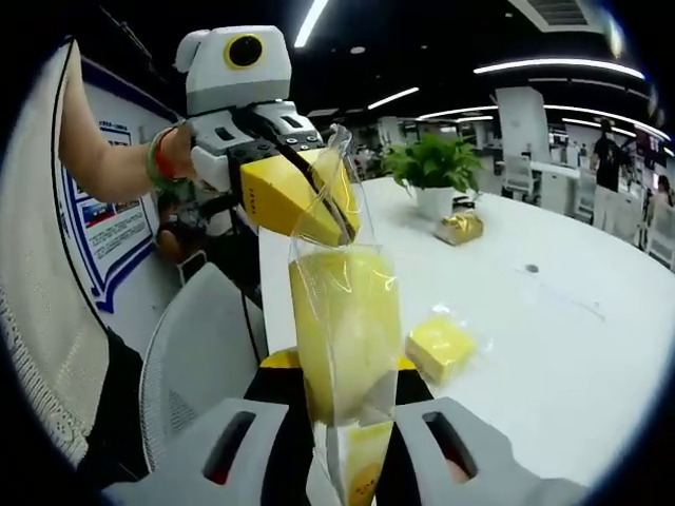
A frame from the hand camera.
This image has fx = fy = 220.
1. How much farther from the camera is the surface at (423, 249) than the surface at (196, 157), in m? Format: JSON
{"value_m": 0.515}
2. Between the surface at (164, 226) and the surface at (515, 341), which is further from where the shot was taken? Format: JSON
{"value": "surface at (164, 226)"}
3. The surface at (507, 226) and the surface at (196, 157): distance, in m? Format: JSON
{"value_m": 0.874}
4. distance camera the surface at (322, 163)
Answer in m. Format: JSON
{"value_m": 0.084}
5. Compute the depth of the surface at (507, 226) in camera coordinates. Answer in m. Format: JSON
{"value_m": 0.634}
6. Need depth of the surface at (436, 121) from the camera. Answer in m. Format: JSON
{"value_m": 4.338}
